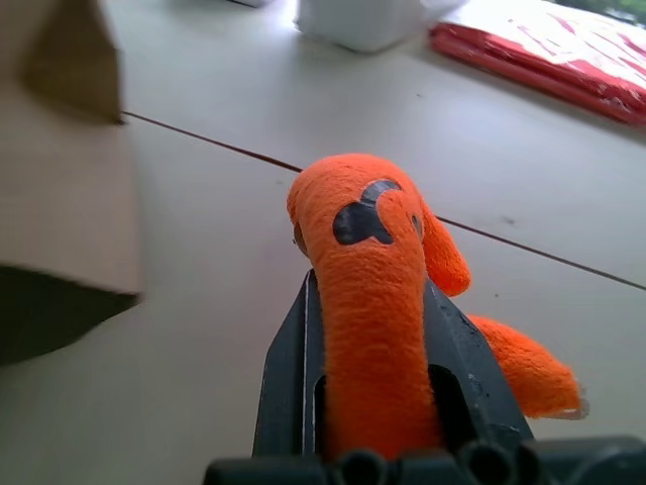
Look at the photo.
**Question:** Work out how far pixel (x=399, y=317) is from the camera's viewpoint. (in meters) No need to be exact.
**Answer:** 0.06m

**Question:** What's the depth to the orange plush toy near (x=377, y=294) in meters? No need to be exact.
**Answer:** 0.07m

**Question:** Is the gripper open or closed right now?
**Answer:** The gripper looks closed around something it is holding.

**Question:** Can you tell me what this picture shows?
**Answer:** A dark gripper holds a soft orange plush item with a dark curved mark on it, above a pale surface with a cardboard box, a white object and a red and white package around it.

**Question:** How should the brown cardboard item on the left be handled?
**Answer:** Grip it lightly by an edge so the cardboard doesn't get crushed or bent.

